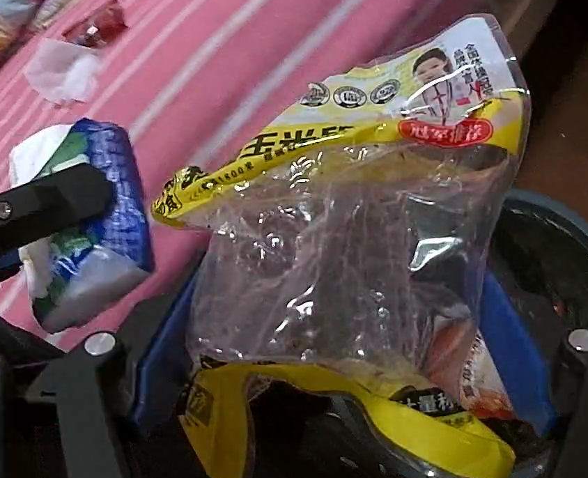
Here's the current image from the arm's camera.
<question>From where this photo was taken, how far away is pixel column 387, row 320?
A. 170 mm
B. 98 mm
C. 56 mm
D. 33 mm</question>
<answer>B.</answer>
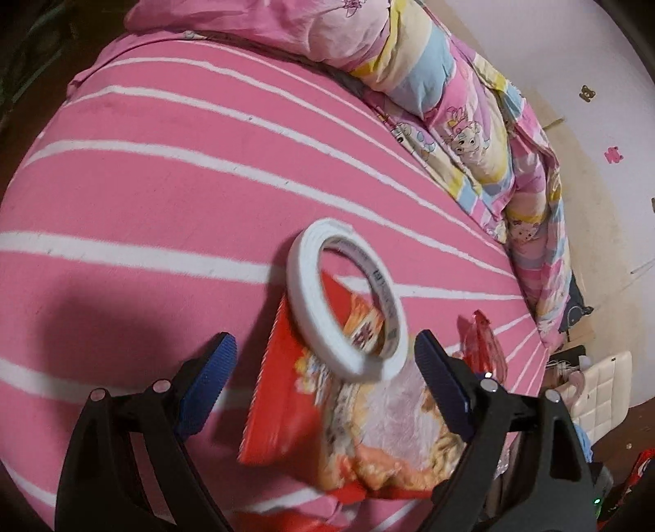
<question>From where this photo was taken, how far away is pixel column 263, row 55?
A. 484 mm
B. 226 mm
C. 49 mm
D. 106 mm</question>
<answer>B.</answer>
